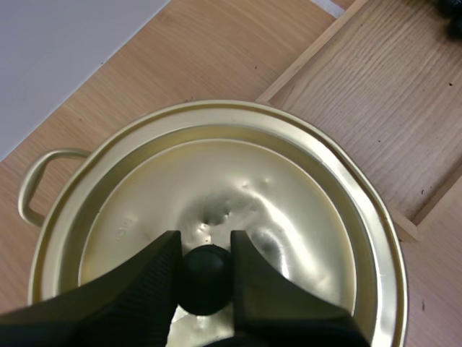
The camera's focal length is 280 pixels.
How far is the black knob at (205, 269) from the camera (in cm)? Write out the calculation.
True size: about 2.7 cm
Opposite edges: (205, 245), (205, 315)
Apparent size = 315 - 245 = 70 px
Depth = focal length * true size / apparent size = 280 * 2.7 / 70 = 10.8 cm
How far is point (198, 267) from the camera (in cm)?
11.0
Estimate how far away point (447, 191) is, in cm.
20.4
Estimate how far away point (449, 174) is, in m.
0.219
